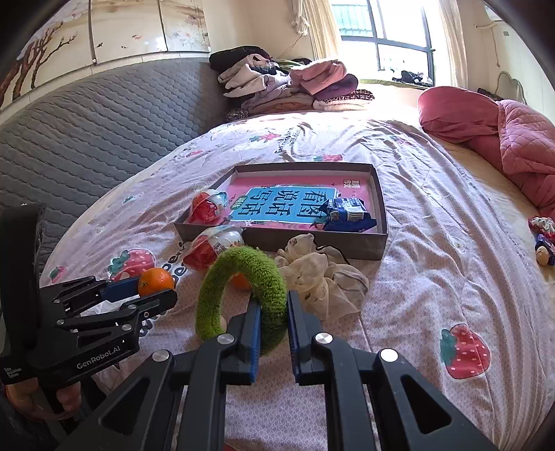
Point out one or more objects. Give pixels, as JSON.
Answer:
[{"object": "fuzzy green knitted ring", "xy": [272, 289]}]

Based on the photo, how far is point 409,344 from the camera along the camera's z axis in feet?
0.483

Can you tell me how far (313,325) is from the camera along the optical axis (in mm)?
88

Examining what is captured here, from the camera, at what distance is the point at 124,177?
0.685 metres

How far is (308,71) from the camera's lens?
95.6 centimetres

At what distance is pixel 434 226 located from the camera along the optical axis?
24.0 cm

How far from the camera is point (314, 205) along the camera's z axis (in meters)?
0.330

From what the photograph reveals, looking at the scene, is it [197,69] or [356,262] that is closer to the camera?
[356,262]

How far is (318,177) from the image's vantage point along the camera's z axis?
0.406 meters

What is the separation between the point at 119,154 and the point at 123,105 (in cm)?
24.6

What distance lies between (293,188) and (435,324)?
32.0 cm

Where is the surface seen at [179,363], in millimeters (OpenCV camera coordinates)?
(-36, 45, 64)

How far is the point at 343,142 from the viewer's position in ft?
1.795

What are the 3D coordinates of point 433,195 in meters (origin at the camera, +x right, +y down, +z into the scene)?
(0.291, -0.088, 0.305)

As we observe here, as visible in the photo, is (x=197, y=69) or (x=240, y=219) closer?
(x=240, y=219)

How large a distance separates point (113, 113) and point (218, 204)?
31.73 inches

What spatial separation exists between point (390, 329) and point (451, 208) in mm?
265
